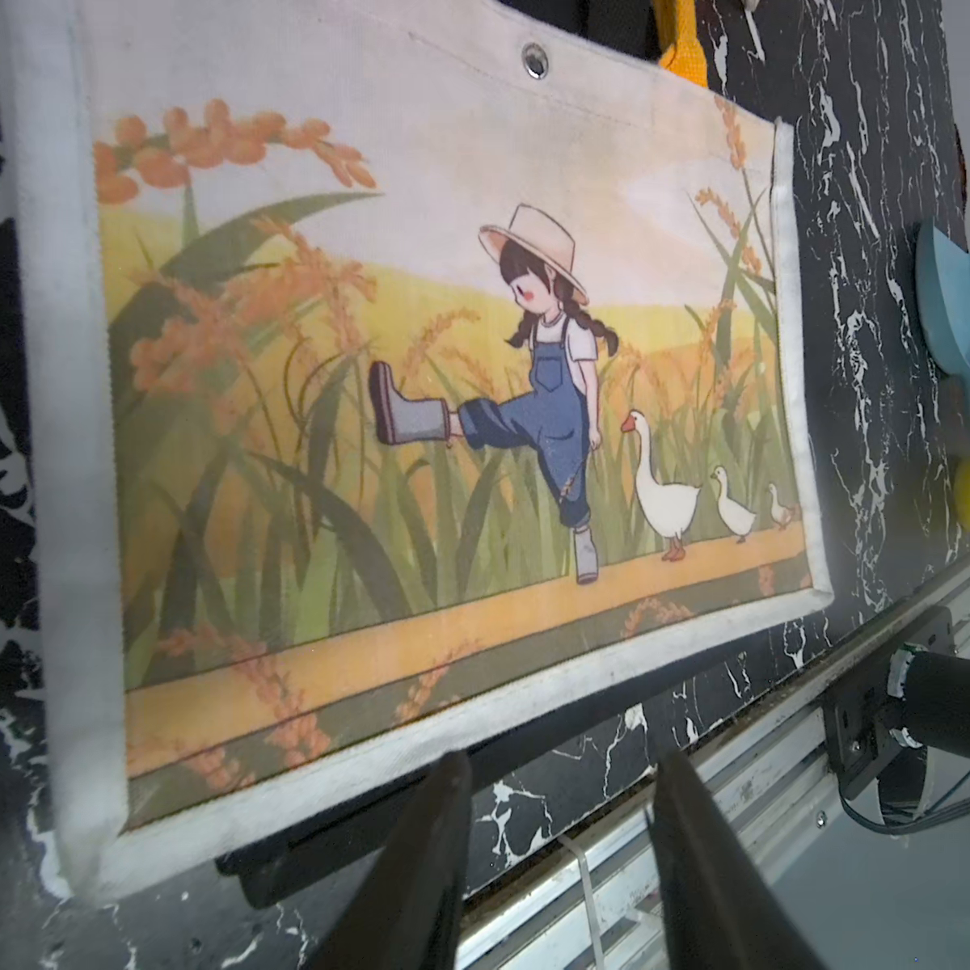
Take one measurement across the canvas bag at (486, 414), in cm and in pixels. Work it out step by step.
True size ≈ 31.5 cm
Edge pixels: (34, 452), (802, 388)
Apparent size = √((802 − 34)² + (452 − 388)²) = 771 px
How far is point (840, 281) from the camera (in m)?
0.396
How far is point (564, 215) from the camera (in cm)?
21.9
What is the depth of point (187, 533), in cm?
13.9
